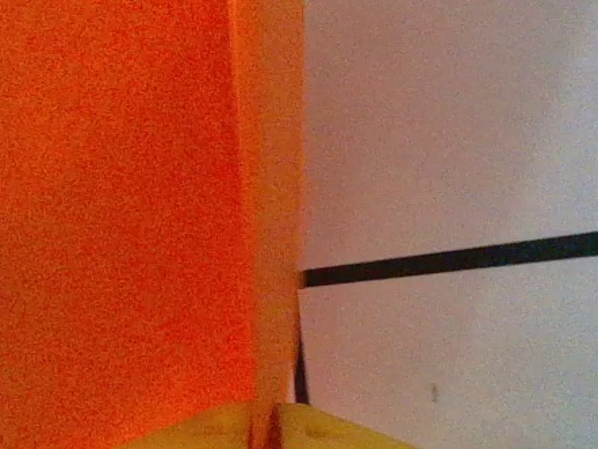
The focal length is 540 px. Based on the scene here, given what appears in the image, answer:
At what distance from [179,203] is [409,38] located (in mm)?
58

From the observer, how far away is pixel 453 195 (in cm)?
10.3

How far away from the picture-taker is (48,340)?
0.125 m

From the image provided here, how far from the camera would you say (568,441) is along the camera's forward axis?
9.2 centimetres

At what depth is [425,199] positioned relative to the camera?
10.6 centimetres

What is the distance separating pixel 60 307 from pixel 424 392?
0.085 m

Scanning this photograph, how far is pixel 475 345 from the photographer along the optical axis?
3.97 inches

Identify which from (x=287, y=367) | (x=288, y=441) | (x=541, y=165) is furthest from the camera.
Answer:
(x=287, y=367)

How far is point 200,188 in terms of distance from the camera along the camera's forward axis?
4.53 inches

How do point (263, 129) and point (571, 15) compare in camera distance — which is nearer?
point (571, 15)

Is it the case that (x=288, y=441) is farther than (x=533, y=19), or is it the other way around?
(x=533, y=19)

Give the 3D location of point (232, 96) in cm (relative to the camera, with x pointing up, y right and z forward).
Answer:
(2.7, -1.4, 11.2)

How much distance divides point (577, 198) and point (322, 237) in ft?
0.162

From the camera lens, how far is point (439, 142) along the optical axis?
0.344ft

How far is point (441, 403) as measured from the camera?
10.4 centimetres

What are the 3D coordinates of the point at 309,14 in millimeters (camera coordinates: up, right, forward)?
(47, 2, 121)

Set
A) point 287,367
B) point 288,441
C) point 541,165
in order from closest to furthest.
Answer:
point 288,441, point 541,165, point 287,367

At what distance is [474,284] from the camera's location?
0.332ft

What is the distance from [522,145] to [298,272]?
53mm

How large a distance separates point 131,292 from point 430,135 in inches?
2.88

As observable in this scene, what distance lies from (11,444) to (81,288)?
0.154 ft

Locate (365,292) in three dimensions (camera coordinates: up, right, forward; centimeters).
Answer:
(-1.4, 1.4, 11.3)

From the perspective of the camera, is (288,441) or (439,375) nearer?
(288,441)
